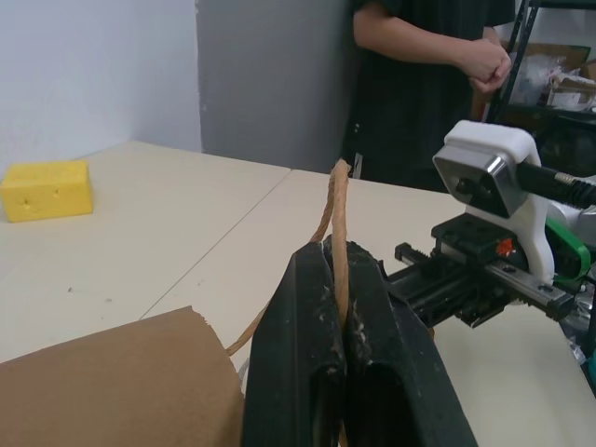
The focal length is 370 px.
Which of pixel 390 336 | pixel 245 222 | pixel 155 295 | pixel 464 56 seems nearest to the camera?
pixel 390 336

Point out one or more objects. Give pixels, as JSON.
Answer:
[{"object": "person", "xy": [419, 74]}]

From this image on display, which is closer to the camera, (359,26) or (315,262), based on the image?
(315,262)

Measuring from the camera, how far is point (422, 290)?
0.194 m

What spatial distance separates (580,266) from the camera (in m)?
0.197

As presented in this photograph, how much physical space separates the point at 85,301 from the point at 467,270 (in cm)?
34.3

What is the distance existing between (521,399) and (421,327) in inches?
11.73

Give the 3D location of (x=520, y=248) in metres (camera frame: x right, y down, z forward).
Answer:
(0.121, 0.013, 0.199)

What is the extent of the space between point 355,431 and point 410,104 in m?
0.916

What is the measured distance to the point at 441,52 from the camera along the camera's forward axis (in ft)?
2.700

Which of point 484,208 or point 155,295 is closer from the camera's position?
point 484,208

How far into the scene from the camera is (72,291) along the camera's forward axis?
1.215ft

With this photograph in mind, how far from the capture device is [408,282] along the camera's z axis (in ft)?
0.666

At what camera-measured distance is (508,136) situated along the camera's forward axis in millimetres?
175

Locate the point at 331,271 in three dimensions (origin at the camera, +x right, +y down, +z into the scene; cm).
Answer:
(0.7, 0.9, 7.4)

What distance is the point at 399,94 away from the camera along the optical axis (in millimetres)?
879

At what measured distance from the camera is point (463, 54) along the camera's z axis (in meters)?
0.821
